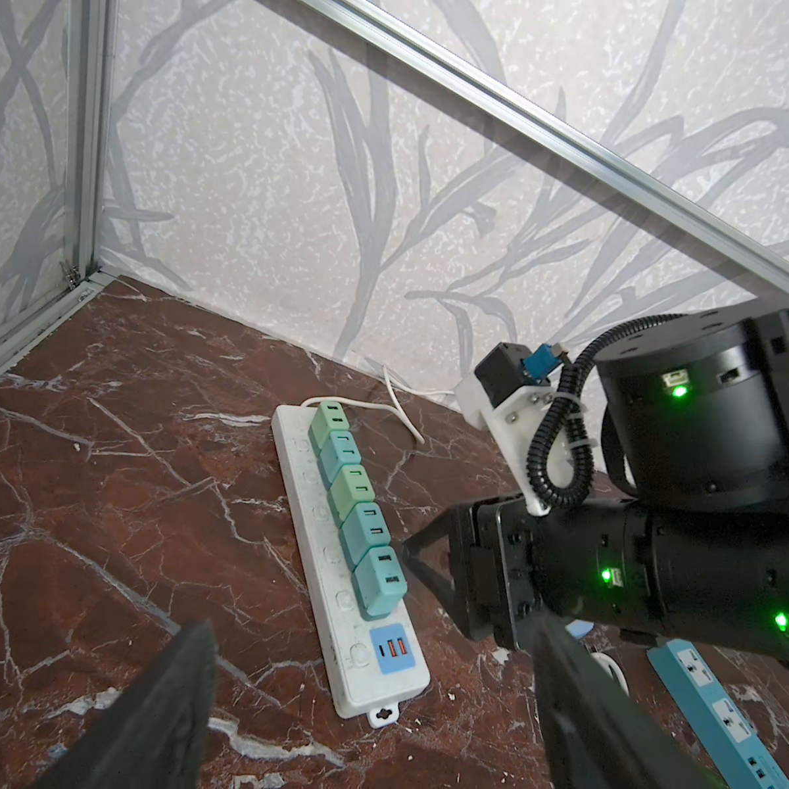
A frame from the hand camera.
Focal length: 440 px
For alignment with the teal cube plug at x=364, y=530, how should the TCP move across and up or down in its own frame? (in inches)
Left by 0.2 inches and down by 7.4 inches.

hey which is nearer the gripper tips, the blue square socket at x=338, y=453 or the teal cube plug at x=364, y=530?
The teal cube plug.

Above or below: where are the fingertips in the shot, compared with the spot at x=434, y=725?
Above.

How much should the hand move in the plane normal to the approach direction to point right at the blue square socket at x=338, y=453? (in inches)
Left by 1.2 inches and down by 6.4 inches.

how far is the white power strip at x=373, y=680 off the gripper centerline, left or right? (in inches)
Right by 0.1 inches.

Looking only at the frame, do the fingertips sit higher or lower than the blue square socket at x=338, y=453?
Lower.

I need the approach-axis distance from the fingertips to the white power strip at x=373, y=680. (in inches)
Approximately 6.1 inches.

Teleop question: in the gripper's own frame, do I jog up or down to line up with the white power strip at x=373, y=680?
Down.

